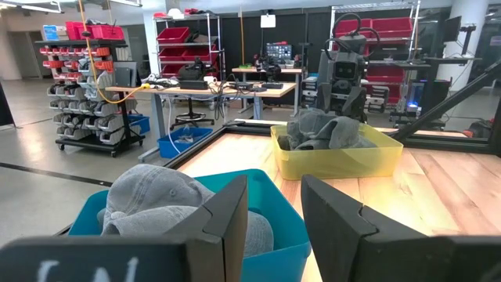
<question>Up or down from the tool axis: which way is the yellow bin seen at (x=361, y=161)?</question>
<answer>To aim directly at the yellow bin seen at (x=361, y=161), the end effector must shift, in its own frame, down.</answer>
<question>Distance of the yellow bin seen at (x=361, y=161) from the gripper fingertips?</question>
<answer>I estimate 41.5 cm.</answer>
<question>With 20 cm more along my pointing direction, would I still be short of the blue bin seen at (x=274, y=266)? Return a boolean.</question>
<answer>False</answer>
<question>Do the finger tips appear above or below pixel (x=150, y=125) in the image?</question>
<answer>In the image, the finger tips are below pixel (x=150, y=125).</answer>
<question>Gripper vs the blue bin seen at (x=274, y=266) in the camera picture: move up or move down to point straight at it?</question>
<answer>Shift down, then it points at the blue bin seen at (x=274, y=266).</answer>
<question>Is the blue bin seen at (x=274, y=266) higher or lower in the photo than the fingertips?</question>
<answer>The blue bin seen at (x=274, y=266) is lower in the photo.</answer>
